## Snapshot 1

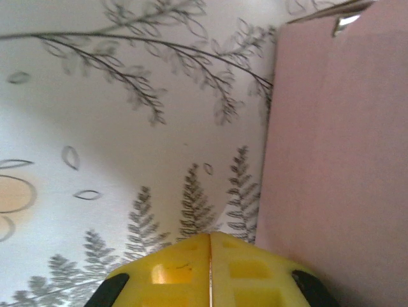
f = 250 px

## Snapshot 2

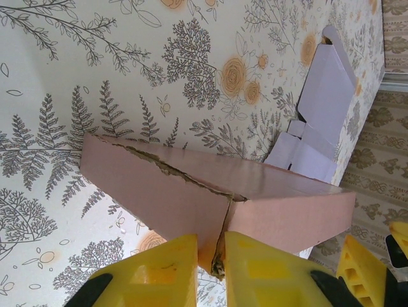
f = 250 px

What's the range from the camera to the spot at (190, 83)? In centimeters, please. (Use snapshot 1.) 7.4 centimetres
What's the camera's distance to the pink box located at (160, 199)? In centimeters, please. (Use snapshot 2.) 11.2 centimetres
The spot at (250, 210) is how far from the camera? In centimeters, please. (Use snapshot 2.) 9.5 centimetres
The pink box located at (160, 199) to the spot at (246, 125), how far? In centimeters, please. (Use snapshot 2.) 21.4 centimetres
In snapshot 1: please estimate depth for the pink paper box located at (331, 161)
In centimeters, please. 6.5 centimetres
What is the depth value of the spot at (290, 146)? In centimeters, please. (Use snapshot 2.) 37.0 centimetres
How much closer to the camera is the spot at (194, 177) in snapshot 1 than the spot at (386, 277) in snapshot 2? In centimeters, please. 15.1 centimetres
